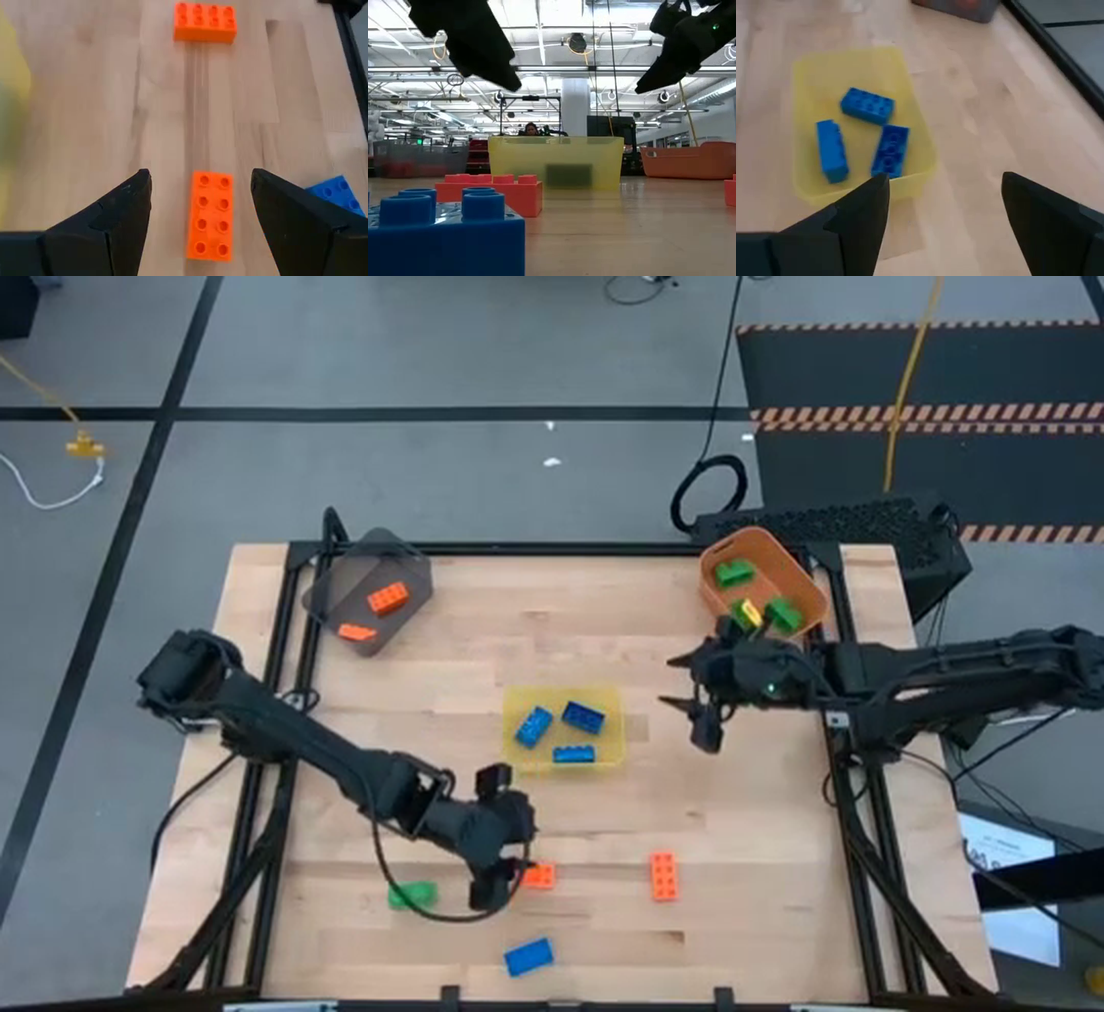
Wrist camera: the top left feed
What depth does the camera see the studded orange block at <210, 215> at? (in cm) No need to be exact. Close to 18 centimeters.
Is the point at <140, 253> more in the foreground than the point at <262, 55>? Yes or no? yes
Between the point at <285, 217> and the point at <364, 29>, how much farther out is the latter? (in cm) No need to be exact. It's 22 centimeters farther away.
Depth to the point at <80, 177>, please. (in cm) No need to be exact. Roughly 19 centimeters.
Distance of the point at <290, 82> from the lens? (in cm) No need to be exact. Depth: 26 centimeters.
